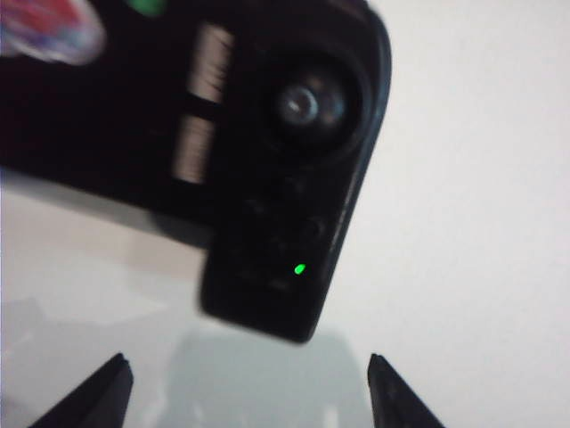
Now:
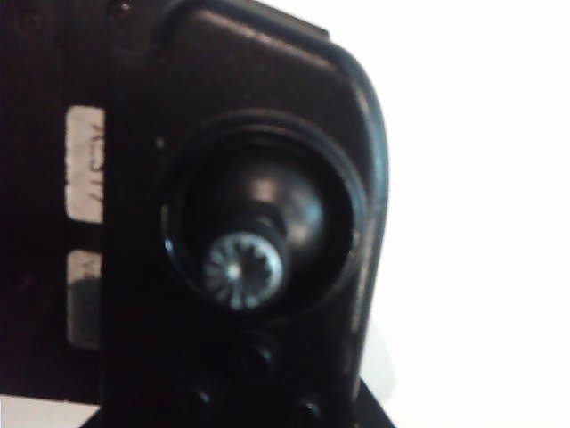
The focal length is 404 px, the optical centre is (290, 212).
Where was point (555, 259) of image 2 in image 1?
[545, 183]
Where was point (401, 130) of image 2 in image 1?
[440, 66]
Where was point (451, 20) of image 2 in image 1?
out of view
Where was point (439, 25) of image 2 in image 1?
out of view
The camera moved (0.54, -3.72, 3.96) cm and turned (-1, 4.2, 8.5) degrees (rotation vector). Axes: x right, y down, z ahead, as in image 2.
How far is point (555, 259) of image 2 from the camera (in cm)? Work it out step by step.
Same point in image 1: (545, 183)
Lens distortion: small
With the camera's turn undone = (545, 183) rotated by (1, -4.2, -8.5) degrees = (499, 143)
Disparity in y = 143 - 259 = -116 px
Pixels from centre = 143 - 212 = -69 px
Depth = (focal length * move down - pixels from centre * move ahead) / disparity = (404 * (-3.72) - (-69) * 3.96) / (-116) = (-1502.88 - (-273.24)) / (-116) = -1229.64 / (-116) = 10.6 cm
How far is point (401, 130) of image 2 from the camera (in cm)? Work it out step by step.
Same point in image 1: (440, 66)
Lens distortion: small
With the camera's turn undone = (440, 66) rotated by (1, -4.2, -8.5) degrees = (385, 43)
Disparity in y = 43 - 130 = -87 px
Pixels from centre = 43 - 212 = -169 px
Depth = (focal length * move down - pixels from centre * move ahead) / disparity = (404 * (-3.72) - (-169) * 3.96) / (-87) = (-1502.88 - (-669.24)) / (-87) = -833.64 / (-87) = 9.6 cm
